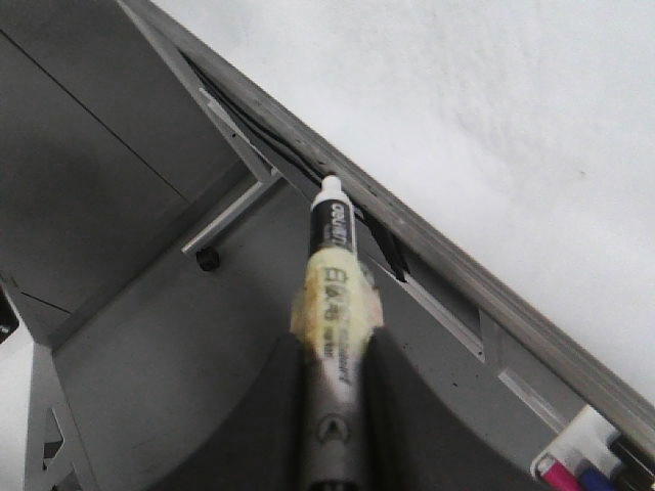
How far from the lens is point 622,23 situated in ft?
0.611

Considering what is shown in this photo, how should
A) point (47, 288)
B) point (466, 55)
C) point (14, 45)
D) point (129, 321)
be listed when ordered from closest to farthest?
point (466, 55) < point (14, 45) < point (47, 288) < point (129, 321)

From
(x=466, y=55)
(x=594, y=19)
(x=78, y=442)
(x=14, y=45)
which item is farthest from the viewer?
(x=14, y=45)

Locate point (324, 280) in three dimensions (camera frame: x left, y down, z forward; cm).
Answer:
(0.2, 1.2, 13.1)

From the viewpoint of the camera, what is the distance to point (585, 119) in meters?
0.206

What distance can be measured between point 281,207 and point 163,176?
319 mm

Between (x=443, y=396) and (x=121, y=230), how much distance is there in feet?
2.768

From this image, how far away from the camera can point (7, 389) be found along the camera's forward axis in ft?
1.484

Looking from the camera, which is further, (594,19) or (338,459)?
(594,19)

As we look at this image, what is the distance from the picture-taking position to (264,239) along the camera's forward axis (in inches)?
52.31

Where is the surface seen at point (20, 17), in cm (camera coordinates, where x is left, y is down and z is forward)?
(49.1, -34.3, 79.6)

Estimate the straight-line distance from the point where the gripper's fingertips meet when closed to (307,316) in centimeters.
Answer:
1.4

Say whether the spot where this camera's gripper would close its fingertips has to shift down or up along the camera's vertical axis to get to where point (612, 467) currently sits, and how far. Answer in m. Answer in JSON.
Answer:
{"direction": "down", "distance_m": 0.128}

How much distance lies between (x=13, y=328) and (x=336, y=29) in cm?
39.2

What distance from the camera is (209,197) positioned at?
131.5 centimetres

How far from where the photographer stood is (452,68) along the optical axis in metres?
0.245

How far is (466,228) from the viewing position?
264 millimetres

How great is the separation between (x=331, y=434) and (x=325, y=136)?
0.257 meters

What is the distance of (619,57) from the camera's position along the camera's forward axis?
0.190 metres

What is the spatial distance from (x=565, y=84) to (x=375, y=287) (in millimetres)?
129

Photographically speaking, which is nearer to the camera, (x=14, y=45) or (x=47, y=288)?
(x=14, y=45)

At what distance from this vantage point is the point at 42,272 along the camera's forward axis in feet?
3.850

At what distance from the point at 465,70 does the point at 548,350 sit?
14.0 cm

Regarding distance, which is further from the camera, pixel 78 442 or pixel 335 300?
pixel 78 442

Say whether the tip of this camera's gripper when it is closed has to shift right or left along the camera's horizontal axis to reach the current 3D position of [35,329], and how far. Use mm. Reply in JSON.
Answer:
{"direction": "left", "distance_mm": 277}

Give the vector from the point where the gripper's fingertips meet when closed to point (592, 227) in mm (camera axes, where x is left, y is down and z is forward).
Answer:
(-110, -35, 98)

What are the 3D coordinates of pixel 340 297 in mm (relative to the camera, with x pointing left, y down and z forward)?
(-2, 16, 126)
